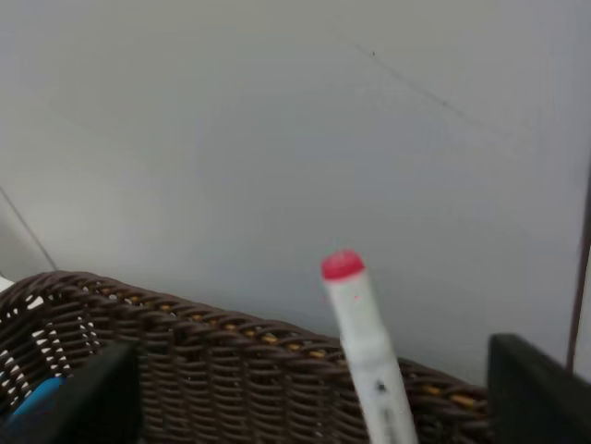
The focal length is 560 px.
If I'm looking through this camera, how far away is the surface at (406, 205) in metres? That's 0.267 m.
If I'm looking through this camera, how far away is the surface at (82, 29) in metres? That's 0.299 m.
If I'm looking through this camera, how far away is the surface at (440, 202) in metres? That's 0.257 m.
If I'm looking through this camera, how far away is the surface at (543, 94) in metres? That's 0.206 m.
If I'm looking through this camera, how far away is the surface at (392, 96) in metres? That's 0.236 m.
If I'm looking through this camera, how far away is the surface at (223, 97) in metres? That's 0.281 m.
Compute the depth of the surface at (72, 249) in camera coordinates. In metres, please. I'd estimate 0.454 m.
